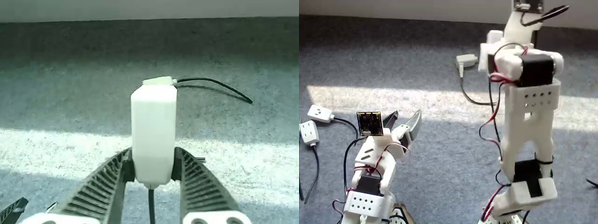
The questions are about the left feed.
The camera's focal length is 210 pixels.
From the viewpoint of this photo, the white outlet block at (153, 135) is 10.6 cm away.
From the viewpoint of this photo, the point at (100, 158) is 35.1 cm away.
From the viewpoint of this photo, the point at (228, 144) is 32.9 cm away.
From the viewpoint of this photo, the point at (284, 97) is 33.9 cm away.
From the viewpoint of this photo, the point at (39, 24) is 46.3 cm away.
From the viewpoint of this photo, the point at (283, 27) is 37.7 cm away.
